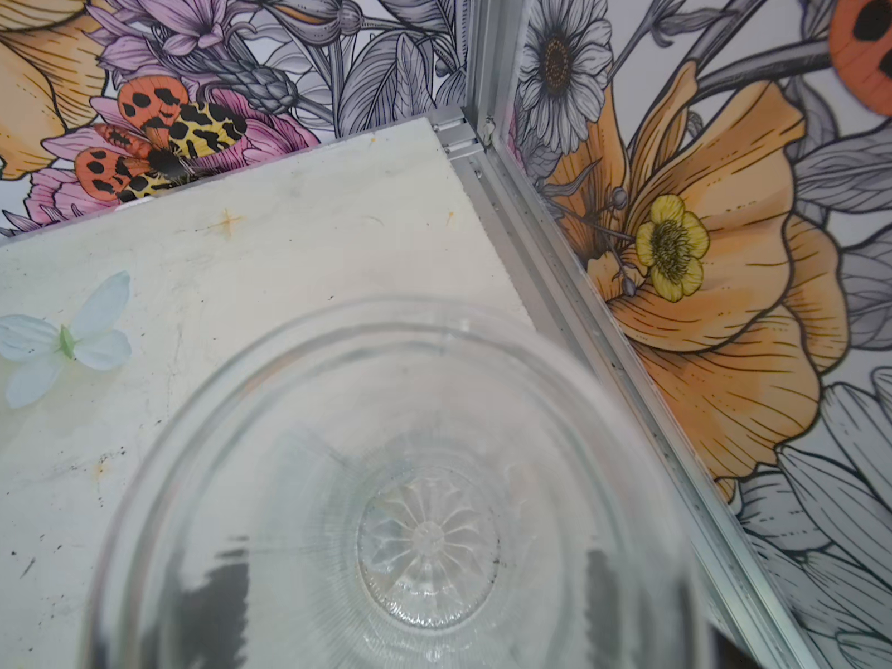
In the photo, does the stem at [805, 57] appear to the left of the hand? No.
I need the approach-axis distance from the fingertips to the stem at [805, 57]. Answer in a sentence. The remaining forward travel before the fingers are even with the stem at [805, 57] is 12.7 centimeters.
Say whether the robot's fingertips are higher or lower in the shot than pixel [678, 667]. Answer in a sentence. The robot's fingertips are higher in the shot.
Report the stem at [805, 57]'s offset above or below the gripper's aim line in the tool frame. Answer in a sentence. The gripper's vertical error to the stem at [805, 57], expressed in its own frame, is 12.1 centimeters up.
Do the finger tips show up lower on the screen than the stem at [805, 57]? Yes.
